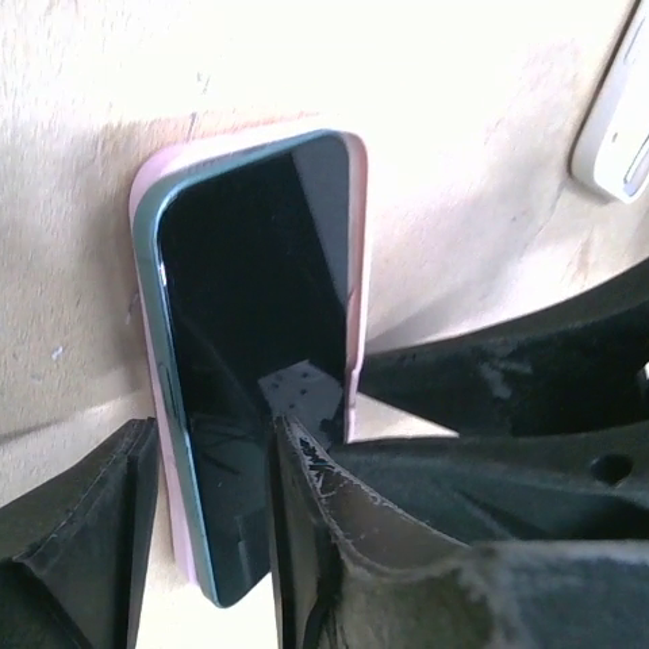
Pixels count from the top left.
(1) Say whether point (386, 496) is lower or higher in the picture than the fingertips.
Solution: lower
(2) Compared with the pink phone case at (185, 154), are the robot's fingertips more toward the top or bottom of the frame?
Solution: bottom
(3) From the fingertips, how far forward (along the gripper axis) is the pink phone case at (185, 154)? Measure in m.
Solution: about 0.042 metres
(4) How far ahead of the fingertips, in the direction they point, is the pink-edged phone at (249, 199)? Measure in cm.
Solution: about 4.1 centimetres
